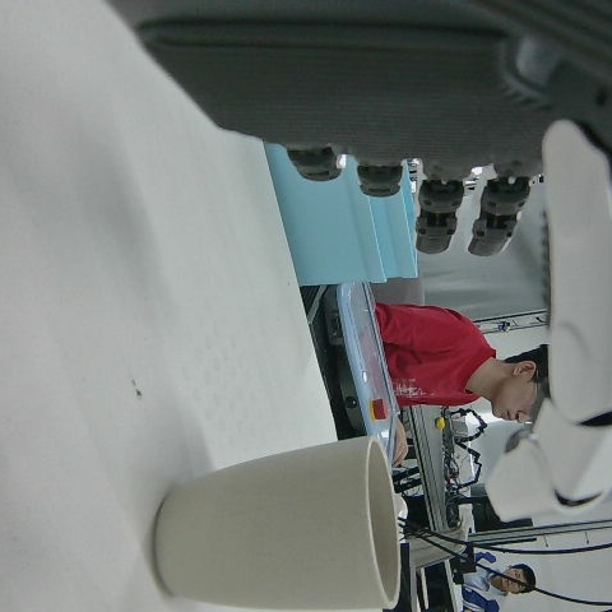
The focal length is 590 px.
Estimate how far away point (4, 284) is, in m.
0.208
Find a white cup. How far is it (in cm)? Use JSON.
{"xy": [292, 529], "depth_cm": 25.5}
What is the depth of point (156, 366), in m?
0.300
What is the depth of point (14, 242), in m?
0.216
